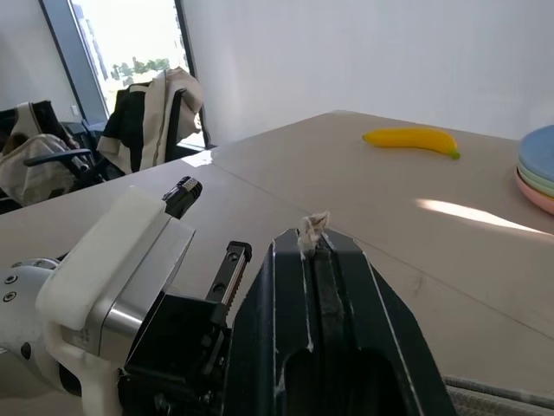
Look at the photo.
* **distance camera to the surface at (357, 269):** 0.071 m
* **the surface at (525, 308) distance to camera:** 0.258 m
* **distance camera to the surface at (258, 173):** 0.569 m
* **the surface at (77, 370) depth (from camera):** 0.118 m
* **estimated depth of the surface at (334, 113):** 0.810 m
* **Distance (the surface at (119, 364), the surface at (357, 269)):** 0.092 m
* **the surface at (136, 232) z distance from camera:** 0.112 m
